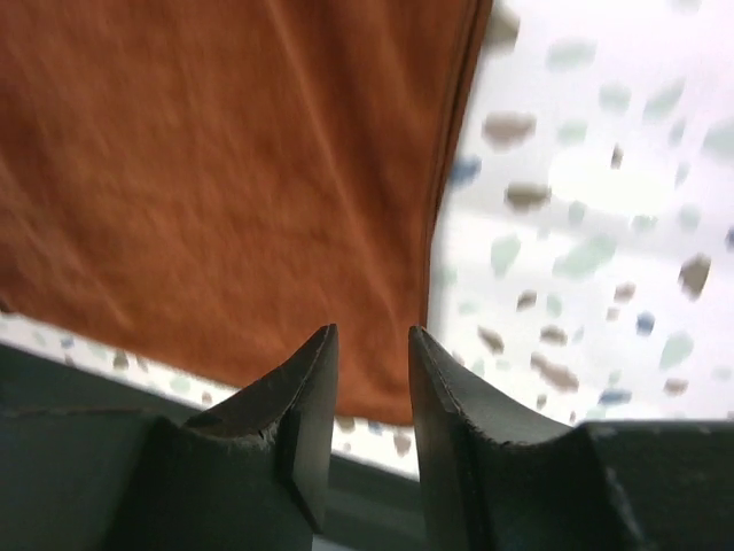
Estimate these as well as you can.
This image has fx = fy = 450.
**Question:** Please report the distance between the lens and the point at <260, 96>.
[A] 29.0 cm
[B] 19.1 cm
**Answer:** [B]

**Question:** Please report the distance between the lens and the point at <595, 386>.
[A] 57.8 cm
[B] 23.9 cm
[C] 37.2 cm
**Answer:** [B]

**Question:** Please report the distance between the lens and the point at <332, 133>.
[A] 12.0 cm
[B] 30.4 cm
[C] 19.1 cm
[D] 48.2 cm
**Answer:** [C]

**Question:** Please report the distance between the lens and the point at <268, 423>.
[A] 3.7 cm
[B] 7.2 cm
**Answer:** [B]

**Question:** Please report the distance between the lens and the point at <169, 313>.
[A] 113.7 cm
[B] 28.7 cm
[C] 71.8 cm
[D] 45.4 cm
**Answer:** [B]

